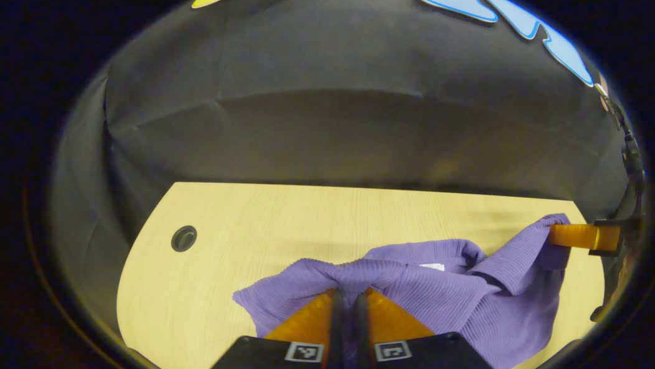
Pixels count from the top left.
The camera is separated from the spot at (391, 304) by 4 inches.
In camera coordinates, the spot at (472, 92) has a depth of 8 inches.
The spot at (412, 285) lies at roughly 5 inches from the camera.
